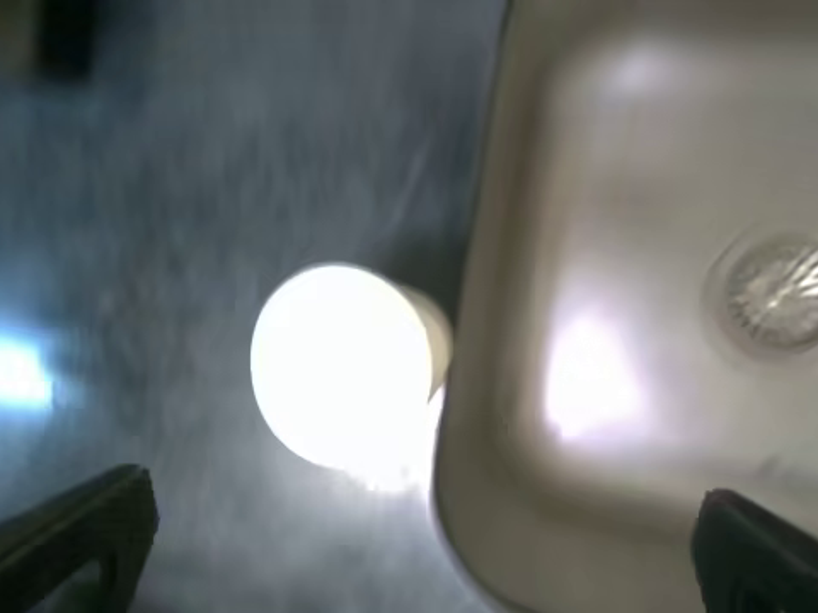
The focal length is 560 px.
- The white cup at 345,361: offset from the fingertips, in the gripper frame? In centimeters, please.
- 2.9 centimeters left, 3.1 centimeters down, 9.3 centimeters forward.
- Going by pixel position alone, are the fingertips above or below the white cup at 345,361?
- Below.
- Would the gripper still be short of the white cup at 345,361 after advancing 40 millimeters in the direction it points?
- yep
